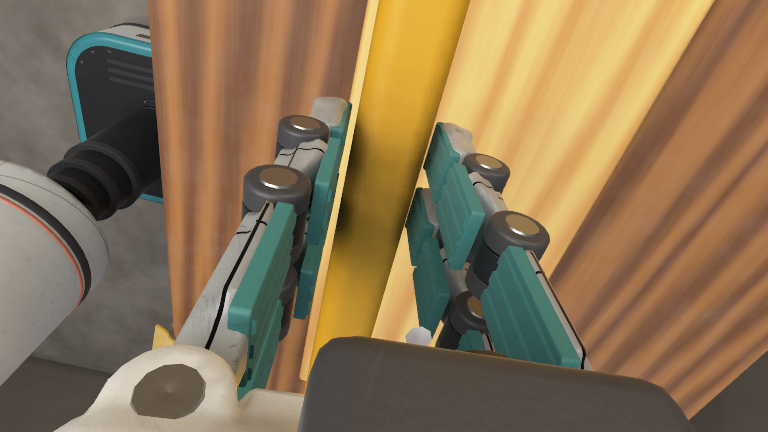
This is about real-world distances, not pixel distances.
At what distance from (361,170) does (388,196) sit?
14 mm

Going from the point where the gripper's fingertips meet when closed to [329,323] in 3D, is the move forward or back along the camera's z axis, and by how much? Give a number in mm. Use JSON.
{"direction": "forward", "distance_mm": 37}

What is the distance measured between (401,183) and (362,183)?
14 millimetres

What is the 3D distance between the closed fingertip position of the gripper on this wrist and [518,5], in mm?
295

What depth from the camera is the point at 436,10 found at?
0.389ft

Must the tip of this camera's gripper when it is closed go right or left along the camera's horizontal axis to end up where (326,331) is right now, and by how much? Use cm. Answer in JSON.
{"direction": "left", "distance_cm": 2.4}

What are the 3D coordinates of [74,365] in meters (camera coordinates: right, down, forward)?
(-1.529, 0.738, 2.106)

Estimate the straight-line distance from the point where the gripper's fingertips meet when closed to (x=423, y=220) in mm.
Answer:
18

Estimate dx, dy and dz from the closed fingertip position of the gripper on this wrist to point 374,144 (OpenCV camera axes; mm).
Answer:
(-2, -16, -9)

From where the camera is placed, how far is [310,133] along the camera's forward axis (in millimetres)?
119

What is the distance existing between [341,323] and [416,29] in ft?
0.400

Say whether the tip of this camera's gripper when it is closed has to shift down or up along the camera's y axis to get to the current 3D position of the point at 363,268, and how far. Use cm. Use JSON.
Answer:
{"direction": "down", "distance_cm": 2.8}

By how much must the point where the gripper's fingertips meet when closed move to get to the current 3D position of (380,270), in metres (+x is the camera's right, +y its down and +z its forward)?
(0.000, 0.029, 0.021)

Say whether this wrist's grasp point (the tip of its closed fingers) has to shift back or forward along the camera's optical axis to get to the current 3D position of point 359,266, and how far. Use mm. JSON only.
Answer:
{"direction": "forward", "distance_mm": 18}

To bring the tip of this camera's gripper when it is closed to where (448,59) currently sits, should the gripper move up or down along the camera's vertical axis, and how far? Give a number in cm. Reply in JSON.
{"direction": "up", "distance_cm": 4.0}

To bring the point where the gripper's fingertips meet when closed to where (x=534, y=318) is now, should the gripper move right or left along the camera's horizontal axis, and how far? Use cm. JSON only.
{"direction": "right", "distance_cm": 2.9}

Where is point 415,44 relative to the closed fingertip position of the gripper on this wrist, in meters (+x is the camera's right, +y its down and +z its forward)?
(0.010, -0.042, -0.026)

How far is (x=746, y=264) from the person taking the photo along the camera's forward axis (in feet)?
1.701

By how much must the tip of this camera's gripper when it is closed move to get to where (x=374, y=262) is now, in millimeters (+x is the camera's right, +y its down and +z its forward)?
(-3, 26, 17)

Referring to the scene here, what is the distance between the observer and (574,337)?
0.075 m
